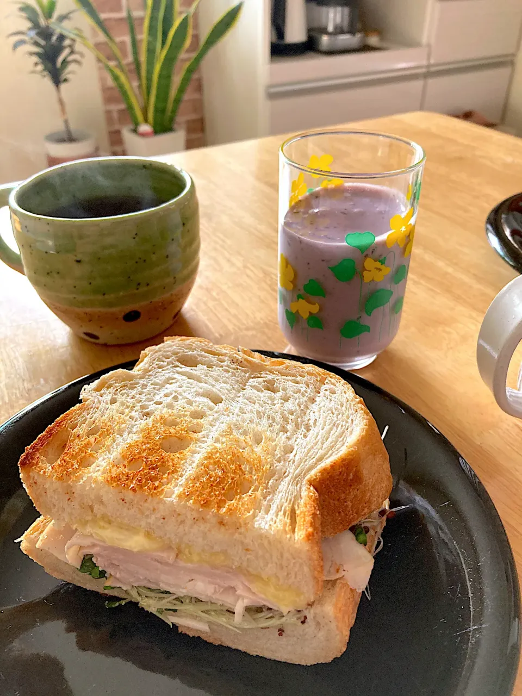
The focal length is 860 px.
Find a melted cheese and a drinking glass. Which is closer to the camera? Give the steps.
Melted cheese: at (183, 554), depth: about 28.5 cm
Drinking glass: at (345, 241), depth: about 33.7 cm
Depths: 28.5 < 33.7
Answer: melted cheese
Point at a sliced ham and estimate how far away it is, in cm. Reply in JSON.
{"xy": [196, 574], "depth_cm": 29.0}
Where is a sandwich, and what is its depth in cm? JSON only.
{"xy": [217, 497], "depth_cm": 27.6}
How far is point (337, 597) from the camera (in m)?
0.27
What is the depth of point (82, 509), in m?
0.29
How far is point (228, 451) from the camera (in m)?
0.29
